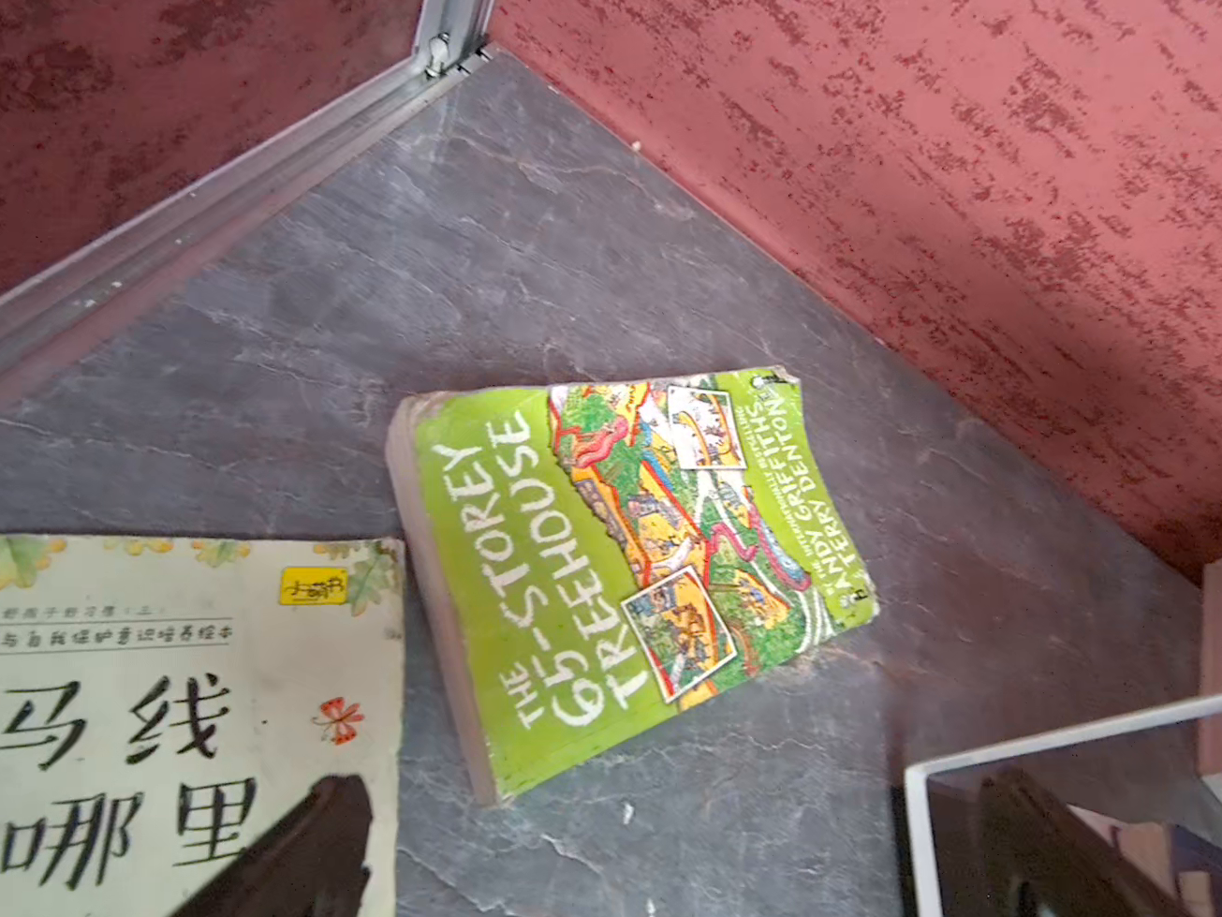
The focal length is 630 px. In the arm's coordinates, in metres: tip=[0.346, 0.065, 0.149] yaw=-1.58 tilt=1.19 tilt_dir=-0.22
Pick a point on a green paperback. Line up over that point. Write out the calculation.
Green paperback: at (629, 560)
Where the gripper would land: (460, 890)
Error right in the picture ≈ 0.037 m
Error up in the picture ≈ 0.100 m
Picture right, in the arm's axes = (cos(yaw), sin(yaw)) = (cos(-1.58), sin(-1.58)) = (-0.009, -1.000)
Picture up, in the arm's axes = (-sin(yaw), cos(yaw)) = (1.000, -0.009)
Move = error right × picture right + error up × picture up = 0.037 × (-0.009, -1.000) + 0.100 × (1.000, -0.009) = (0.100, -0.038) m
New position = tip + move = (0.346, 0.065) + (0.100, -0.038) = (0.446, 0.027) m
Length of the move = √(0.100² + (-0.038)²) = 0.107 m
Lined up before the move (within 0.02 m)? 0.107 ≥ 0.02, so no
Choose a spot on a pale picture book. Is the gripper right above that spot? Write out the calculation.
Pale picture book: at (74, 716)
Where the gripper would land: (460, 890)
Error right in the picture ≈ -0.108 m
Error up in the picture ≈ 0.030 m
Picture right, in the arm's axes = (cos(yaw), sin(yaw)) = (cos(-1.58), sin(-1.58)) = (-0.009, -1.000)
Picture up, in the arm's axes = (-sin(yaw), cos(yaw)) = (1.000, -0.009)
Move = error right × picture right + error up × picture up = -0.108 × (-0.009, -1.000) + 0.030 × (1.000, -0.009) = (0.031, 0.108) m
New position = tip + move = (0.346, 0.065) + (0.031, 0.108) = (0.377, 0.173) m
Length of the move = √(0.031² + 0.108²) = 0.112 m
Lined up (within 0.02 m)? 0.112 ≥ 0.02, so no
